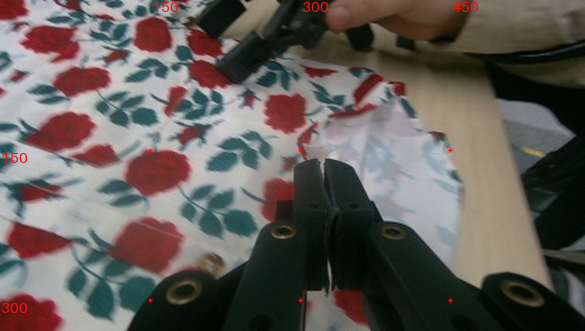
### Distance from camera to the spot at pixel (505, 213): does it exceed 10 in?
No

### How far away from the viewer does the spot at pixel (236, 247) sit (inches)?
5.9 in

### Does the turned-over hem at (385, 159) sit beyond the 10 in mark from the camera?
No

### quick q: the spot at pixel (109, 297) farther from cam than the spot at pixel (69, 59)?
No

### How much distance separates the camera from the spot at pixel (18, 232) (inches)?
5.4 in

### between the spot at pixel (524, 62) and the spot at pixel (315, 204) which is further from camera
The spot at pixel (524, 62)

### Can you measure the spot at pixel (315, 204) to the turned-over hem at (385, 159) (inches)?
5.2 in

